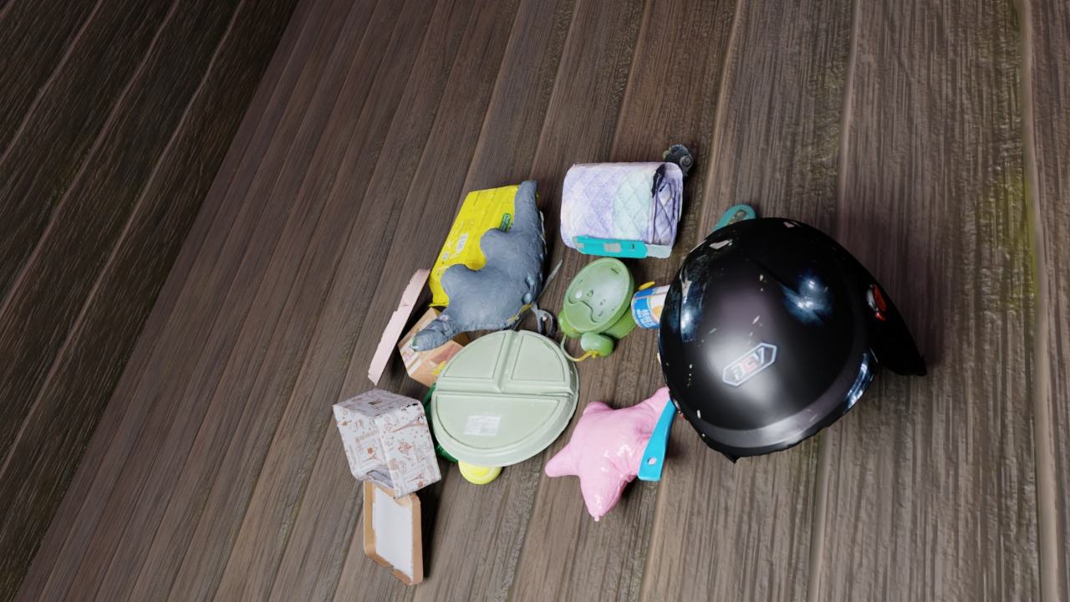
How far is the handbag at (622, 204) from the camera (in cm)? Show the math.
Edges: (560, 208), (682, 208)
Physical size: about 18.1 cm
Size in pixels = 682 - 560 = 122 px
Focal length: about 770 px
Depth = focal length * physical size / size in pixels = 770 * 18.1 / 122 = 114.2 cm
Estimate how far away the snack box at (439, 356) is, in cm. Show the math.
Edges: (466, 333), (423, 384)
Physical size: about 11.4 cm
Size in pixels = sqrt((466 - 423)^2 + (384 - 333)^2) = 67 px
Depth = focal length * physical size / size in pixels = 770 * 11.4 / 67 = 131.0 cm
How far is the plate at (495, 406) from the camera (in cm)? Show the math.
Edges: (430, 397), (579, 396)
Physical size: about 21.7 cm
Size in pixels = sqrt((579 - 430)^2 + (397 - 396)^2) = 149 px
Depth = focal length * physical size / size in pixels = 770 * 21.7 / 149 = 112.1 cm
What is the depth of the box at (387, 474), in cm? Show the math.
Edges: (376, 388), (420, 583)
Physical size: about 30.2 cm
Size in pixels = sqrt((420 - 376)^2 + (583 - 388)^2) = 200 px
Depth = focal length * physical size / size in pixels = 770 * 30.2 / 200 = 116.3 cm
